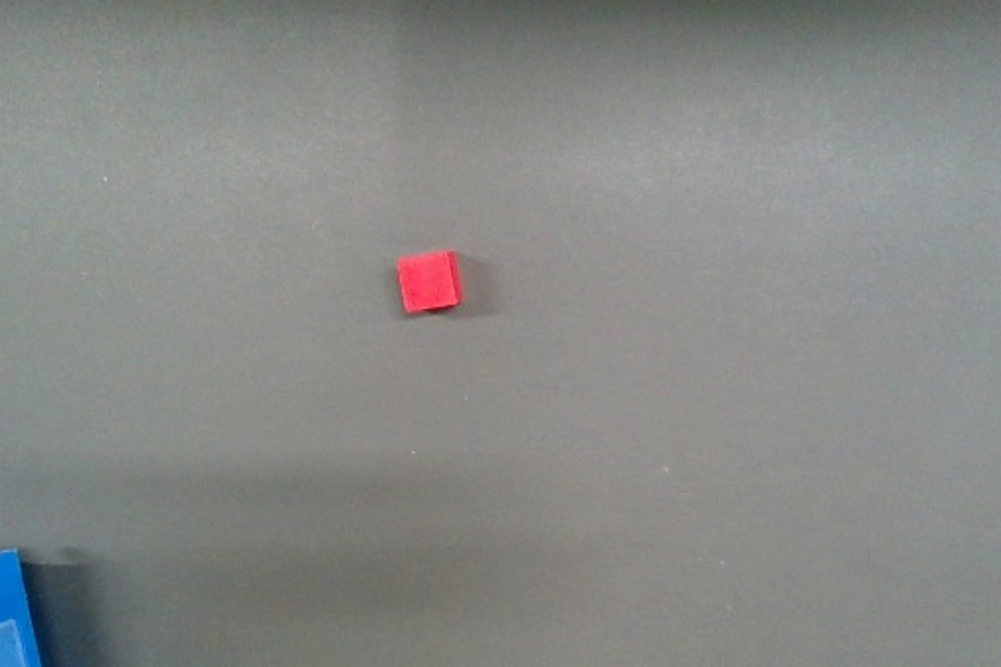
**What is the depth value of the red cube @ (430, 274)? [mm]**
536 mm, roughly.

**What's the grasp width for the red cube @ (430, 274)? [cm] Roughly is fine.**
About 4 cm, judging by the image.

